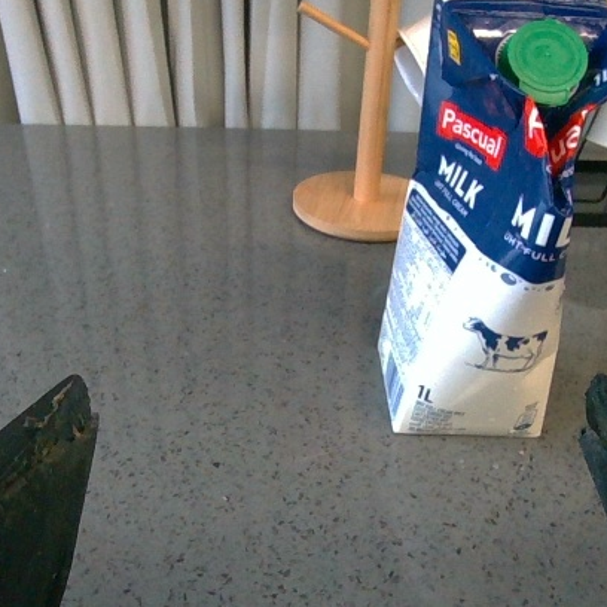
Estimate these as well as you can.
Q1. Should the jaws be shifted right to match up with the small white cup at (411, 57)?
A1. Yes

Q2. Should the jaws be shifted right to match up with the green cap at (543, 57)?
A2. Yes

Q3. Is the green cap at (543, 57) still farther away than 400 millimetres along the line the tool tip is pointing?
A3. No

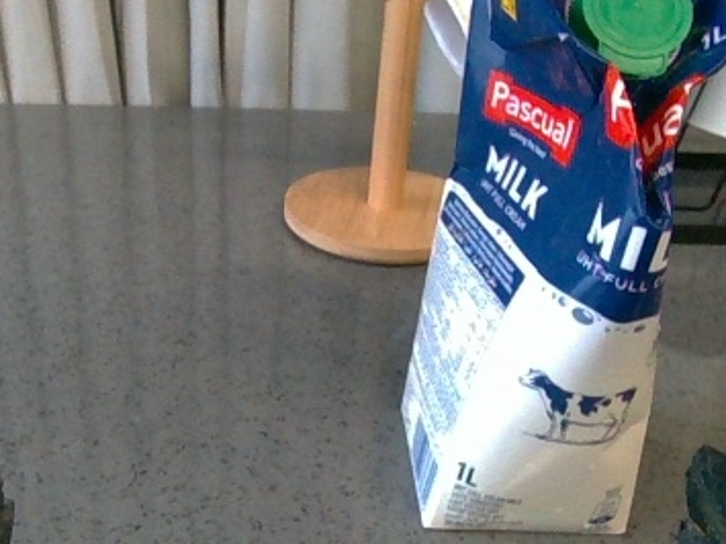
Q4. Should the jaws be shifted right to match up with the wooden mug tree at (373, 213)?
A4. Yes

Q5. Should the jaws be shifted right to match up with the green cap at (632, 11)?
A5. Yes

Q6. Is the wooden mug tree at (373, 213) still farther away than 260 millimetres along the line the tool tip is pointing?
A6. Yes

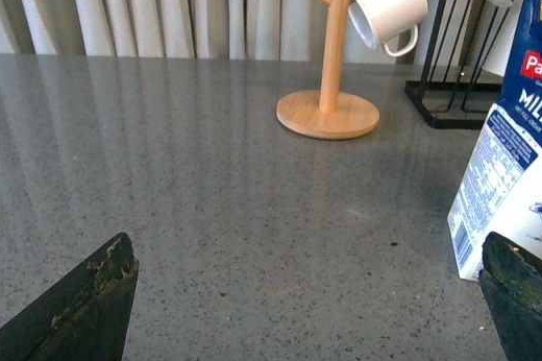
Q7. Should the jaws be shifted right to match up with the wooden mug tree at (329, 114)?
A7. Yes

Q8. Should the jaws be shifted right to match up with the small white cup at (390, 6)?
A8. Yes

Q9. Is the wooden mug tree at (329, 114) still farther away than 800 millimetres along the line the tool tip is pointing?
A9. No

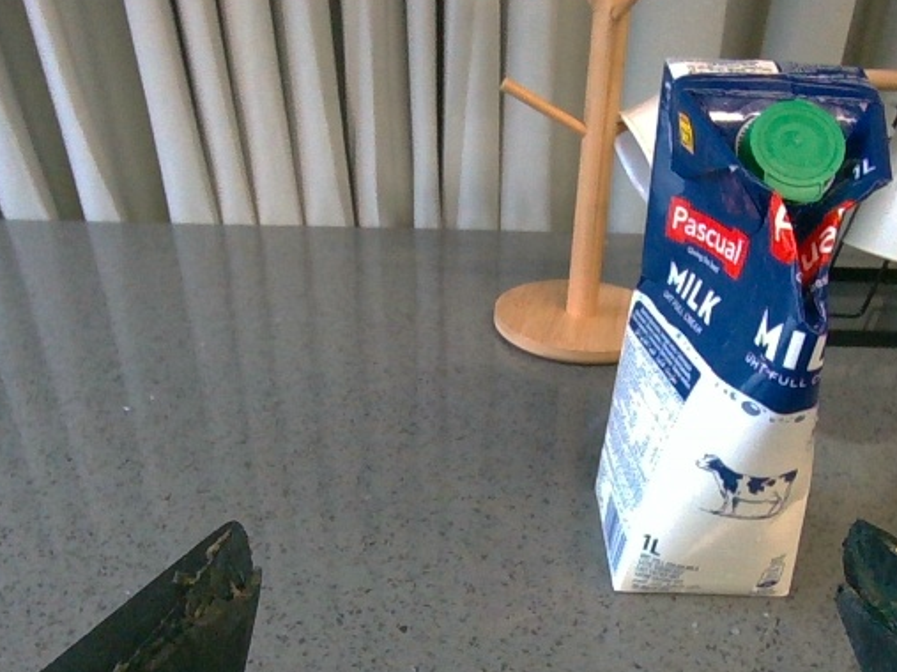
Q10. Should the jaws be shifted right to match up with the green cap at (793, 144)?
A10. Yes

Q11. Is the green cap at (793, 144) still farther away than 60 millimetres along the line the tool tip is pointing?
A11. Yes

